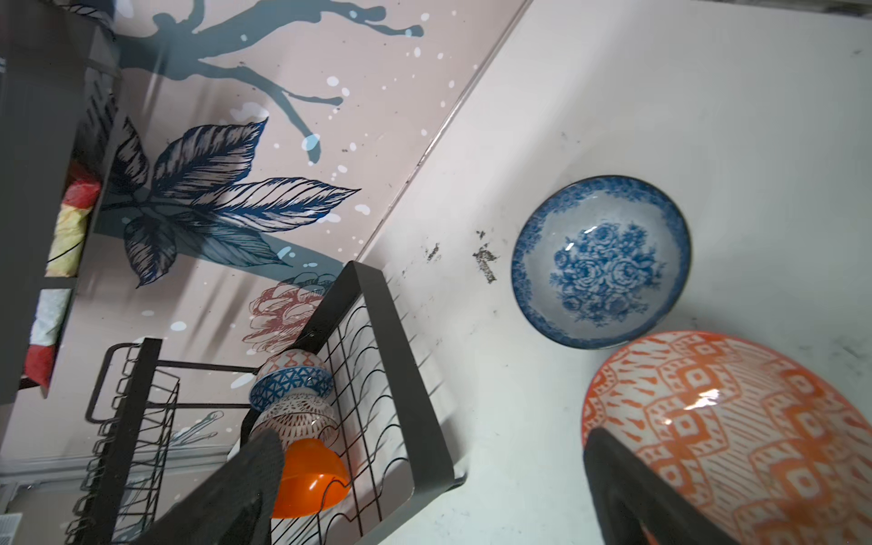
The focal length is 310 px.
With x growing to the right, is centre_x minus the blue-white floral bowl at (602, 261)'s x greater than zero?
No
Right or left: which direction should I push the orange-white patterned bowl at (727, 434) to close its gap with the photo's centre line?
Left
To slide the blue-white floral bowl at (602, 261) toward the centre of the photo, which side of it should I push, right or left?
Right
